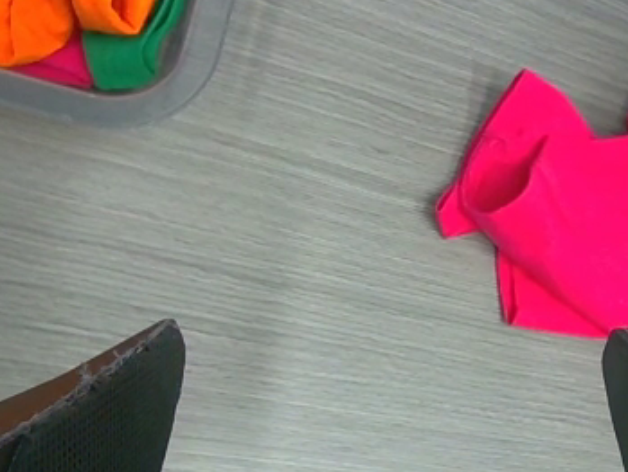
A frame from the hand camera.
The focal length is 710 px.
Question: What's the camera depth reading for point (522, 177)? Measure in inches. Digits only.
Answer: 14.9

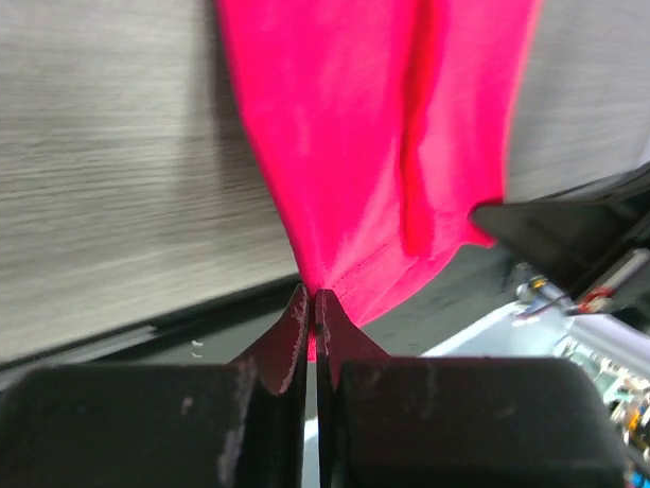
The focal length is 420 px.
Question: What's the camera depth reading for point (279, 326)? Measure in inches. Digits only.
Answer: 4.2

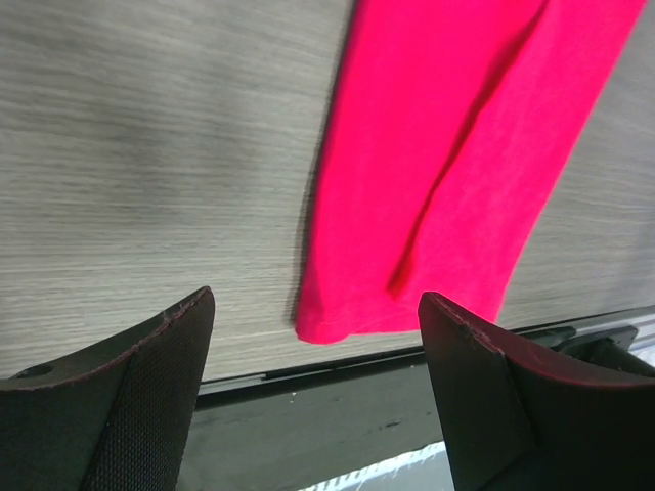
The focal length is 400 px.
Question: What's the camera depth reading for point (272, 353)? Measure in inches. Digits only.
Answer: 9.6

